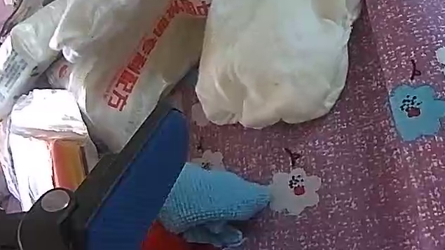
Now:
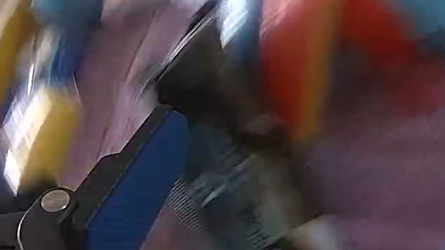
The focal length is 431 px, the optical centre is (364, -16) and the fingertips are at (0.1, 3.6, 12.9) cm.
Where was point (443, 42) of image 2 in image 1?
[203, 235]
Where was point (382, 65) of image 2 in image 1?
out of view
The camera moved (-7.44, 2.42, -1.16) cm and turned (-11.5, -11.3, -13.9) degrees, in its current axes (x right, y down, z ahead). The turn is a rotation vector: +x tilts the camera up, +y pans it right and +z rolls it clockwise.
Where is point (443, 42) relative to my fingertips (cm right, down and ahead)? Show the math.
In image 1: (203, 235)
Lens distortion: too large to triangulate
Estimated depth ~ 15.6 cm
Right of the camera = (x - centre x) * depth / focal length = (443 - 364) * 15.6 / 431 = 2.9 cm
Down from the camera = (y - centre y) * depth / focal length = (42 - (-16)) * 15.6 / 431 = 2.1 cm
Offset = (right, down, depth) - fingertips = (2.9, 2.1, 15.6) - (0.1, 3.6, 12.9) = (2.8, -1.5, 2.7) cm
Is that point where the fingertips would close? no
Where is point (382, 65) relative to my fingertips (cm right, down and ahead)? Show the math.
In image 1: out of view, so can't triangulate
Estimated depth ~ 15.9 cm
Right of the camera = (x - centre x) * depth / focal length = (382 - 364) * 15.9 / 431 = 0.7 cm
Down from the camera = (y - centre y) * depth / focal length = (65 - (-16)) * 15.9 / 431 = 3.0 cm
Offset = (right, down, depth) - fingertips = (0.7, 3.0, 15.9) - (0.1, 3.6, 12.9) = (0.6, -0.6, 3.0) cm
Is that point where the fingertips would close? no
